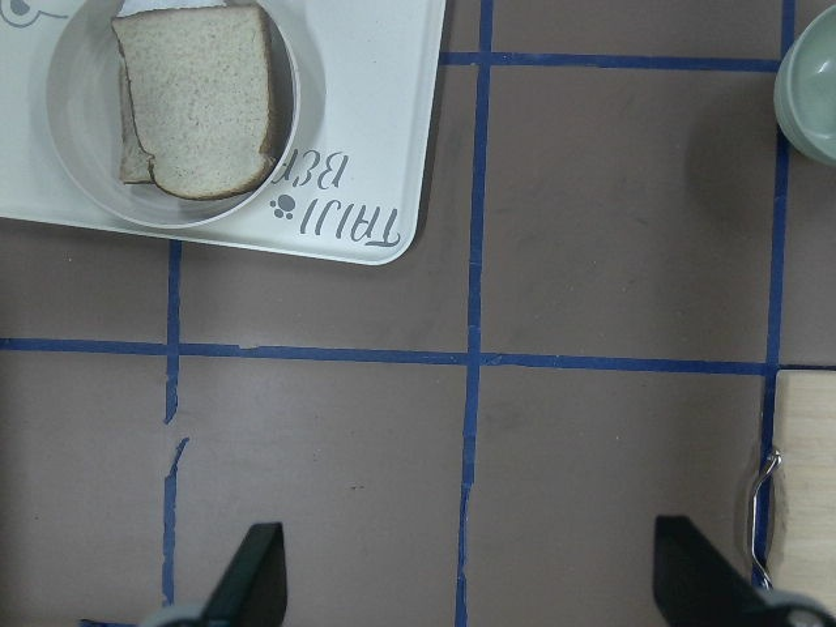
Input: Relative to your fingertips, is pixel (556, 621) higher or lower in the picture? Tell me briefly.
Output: In the picture, pixel (556, 621) appears lower than the fingertips.
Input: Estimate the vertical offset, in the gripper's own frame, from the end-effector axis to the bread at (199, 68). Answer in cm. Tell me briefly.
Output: The gripper should go 20.7 cm up.
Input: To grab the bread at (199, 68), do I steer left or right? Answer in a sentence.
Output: For alignment with the bread at (199, 68), the direction of travel is left.
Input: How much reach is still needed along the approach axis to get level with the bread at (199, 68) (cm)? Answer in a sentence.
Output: The approach-axis offset between the TCP and the bread at (199, 68) is 31.9 cm.
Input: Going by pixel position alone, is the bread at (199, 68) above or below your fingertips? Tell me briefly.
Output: In the photo, the bread at (199, 68) is above the fingertips.
